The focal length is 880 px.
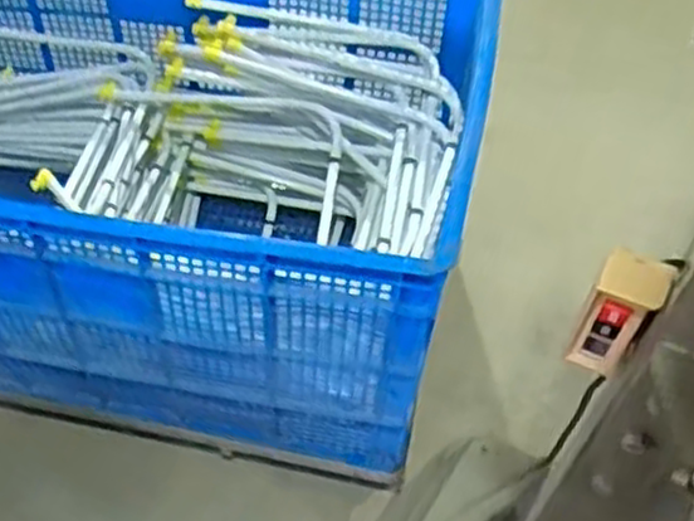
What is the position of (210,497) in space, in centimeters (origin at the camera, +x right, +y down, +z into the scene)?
(-24.0, 42.1, 151.0)

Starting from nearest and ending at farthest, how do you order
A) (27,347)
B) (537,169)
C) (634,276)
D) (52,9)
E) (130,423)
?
1. (634,276)
2. (27,347)
3. (130,423)
4. (52,9)
5. (537,169)

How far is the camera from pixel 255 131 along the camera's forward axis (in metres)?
1.608

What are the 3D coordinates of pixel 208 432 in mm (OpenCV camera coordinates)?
(-236, 293, 1461)

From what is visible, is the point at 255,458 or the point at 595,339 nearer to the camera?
the point at 595,339

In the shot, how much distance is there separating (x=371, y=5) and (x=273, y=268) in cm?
66.0

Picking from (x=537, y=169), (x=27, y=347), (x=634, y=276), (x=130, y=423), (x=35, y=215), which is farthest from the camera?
(x=537, y=169)

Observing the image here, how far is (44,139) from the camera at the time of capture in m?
1.776

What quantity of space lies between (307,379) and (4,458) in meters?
0.640

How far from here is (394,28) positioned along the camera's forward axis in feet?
5.047

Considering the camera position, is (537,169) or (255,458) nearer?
(255,458)

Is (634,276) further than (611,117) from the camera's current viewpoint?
No

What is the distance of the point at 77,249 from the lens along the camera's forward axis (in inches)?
42.85

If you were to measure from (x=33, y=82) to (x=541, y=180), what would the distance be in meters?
1.124

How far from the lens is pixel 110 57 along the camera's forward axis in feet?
5.582

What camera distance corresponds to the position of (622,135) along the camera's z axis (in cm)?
207.2

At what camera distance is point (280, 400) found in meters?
1.353

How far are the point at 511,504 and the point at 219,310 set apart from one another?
59.4 cm

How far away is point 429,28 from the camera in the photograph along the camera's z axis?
5.009ft

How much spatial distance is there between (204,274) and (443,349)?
2.288 feet

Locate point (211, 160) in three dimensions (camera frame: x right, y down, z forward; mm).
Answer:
(-258, -189, 1672)

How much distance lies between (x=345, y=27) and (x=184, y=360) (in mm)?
651

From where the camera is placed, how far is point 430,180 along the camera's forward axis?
1.413 meters
